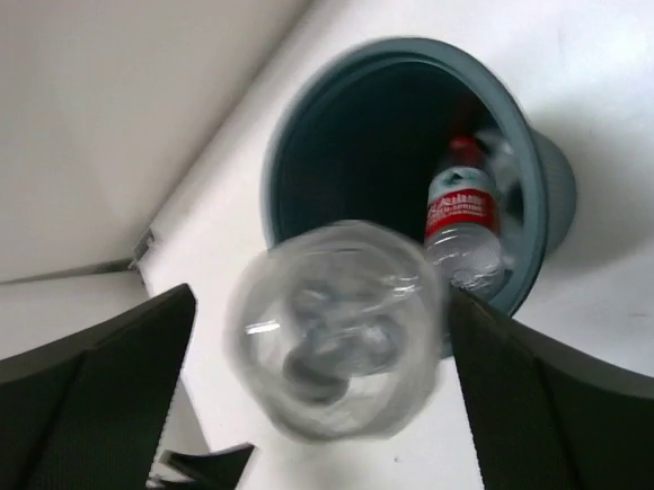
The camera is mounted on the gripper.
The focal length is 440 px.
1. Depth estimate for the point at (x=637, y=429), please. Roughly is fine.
6cm
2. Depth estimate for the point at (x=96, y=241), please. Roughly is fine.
96cm
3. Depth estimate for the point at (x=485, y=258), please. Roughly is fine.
33cm
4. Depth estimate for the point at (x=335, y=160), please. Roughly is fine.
40cm
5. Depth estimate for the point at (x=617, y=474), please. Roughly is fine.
6cm
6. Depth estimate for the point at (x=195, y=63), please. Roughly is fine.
65cm
